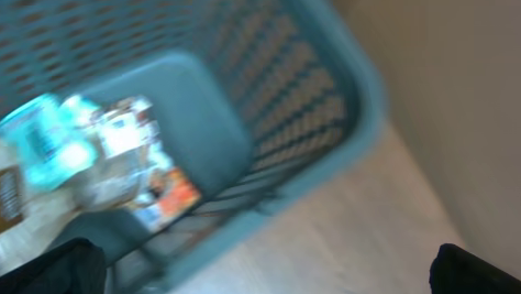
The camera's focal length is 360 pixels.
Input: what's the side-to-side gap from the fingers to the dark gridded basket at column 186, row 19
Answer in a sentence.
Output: I need to move sideways to line up with the dark gridded basket, and the move is 4.2 in left.
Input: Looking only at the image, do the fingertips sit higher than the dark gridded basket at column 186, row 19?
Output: No.
